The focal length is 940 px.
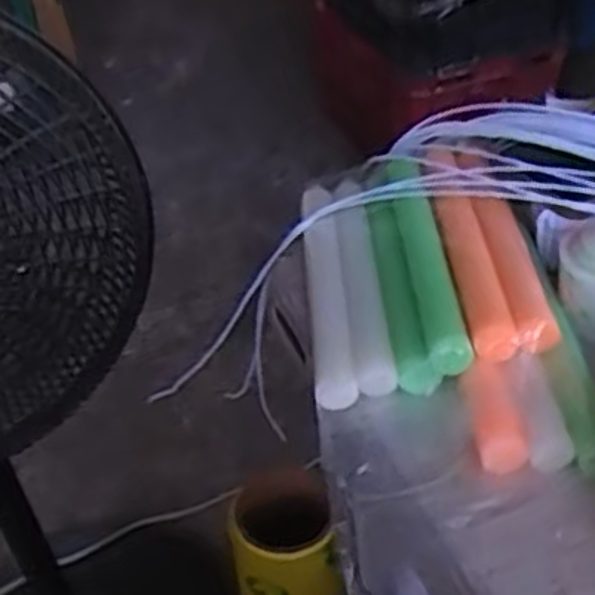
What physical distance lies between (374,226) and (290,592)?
353 millimetres

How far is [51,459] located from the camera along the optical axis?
1468mm

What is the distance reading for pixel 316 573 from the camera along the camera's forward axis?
778 mm

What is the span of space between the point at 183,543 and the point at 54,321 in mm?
625

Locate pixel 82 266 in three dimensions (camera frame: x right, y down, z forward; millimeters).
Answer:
(-187, -27, 825)

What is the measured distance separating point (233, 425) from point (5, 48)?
85.7 centimetres

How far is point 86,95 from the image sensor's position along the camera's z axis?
71.4 cm

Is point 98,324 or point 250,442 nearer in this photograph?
point 98,324

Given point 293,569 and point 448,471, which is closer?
point 448,471

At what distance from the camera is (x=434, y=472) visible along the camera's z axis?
0.461 m

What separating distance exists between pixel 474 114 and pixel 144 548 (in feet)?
3.016

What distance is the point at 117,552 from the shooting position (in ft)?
4.373

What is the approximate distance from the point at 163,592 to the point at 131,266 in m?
0.613

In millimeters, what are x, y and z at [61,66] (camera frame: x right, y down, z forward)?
(-171, -168, 686)

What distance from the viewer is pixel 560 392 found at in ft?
1.546

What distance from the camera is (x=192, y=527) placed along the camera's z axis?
4.432 feet

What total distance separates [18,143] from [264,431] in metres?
0.799

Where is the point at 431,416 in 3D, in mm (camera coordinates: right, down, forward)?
(71, 63, 499)

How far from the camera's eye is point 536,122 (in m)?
0.589

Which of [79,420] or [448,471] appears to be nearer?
[448,471]

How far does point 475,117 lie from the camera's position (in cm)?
62.2

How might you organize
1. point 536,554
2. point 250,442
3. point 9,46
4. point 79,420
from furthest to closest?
point 79,420
point 250,442
point 9,46
point 536,554

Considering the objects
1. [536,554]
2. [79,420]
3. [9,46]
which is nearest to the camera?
[536,554]
